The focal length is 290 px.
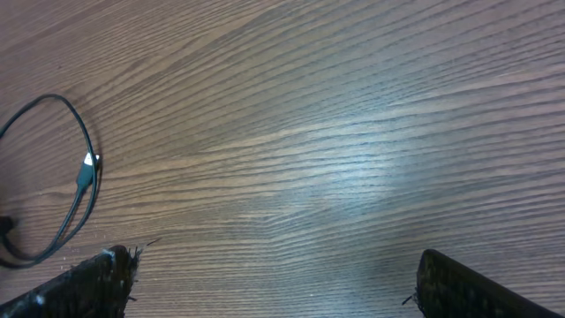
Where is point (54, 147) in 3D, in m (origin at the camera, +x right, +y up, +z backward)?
(-0.278, 0.012, -0.349)

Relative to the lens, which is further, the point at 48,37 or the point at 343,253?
the point at 48,37

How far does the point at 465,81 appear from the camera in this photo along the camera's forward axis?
0.218 metres

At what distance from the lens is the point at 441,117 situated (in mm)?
220

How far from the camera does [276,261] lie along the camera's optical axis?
0.817 ft

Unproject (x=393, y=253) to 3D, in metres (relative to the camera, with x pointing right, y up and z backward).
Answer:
(0.088, -0.074, -0.221)

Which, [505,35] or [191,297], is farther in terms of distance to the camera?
[191,297]

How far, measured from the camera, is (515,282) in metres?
0.196

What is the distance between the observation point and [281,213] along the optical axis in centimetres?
25.2

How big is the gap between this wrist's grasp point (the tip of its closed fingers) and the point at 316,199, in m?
0.152

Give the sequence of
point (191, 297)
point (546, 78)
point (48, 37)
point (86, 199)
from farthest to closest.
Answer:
point (48, 37) → point (86, 199) → point (191, 297) → point (546, 78)

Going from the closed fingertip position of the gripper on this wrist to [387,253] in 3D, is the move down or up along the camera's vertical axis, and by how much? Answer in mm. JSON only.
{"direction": "down", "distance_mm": 39}

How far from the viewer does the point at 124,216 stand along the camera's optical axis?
12.01 inches

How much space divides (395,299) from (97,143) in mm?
342

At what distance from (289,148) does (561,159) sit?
0.195 metres

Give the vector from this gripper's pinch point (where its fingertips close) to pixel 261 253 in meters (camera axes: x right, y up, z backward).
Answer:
(-0.016, -0.050, -0.159)

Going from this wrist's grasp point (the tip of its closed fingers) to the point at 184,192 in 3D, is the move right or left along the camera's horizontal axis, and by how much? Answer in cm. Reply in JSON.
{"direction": "left", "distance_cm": 9.4}

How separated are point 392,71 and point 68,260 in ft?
1.290

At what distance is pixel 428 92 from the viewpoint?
225 mm

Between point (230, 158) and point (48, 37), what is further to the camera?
point (48, 37)

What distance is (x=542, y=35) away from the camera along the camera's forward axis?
8.09 inches

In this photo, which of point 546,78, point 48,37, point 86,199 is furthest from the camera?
point 48,37

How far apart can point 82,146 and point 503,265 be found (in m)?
0.422

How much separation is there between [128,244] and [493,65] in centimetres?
36.8

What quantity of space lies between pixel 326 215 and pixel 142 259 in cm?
19.6

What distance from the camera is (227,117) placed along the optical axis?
27.8 centimetres

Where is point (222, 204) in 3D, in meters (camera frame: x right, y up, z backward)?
(-0.054, -0.044, -0.270)
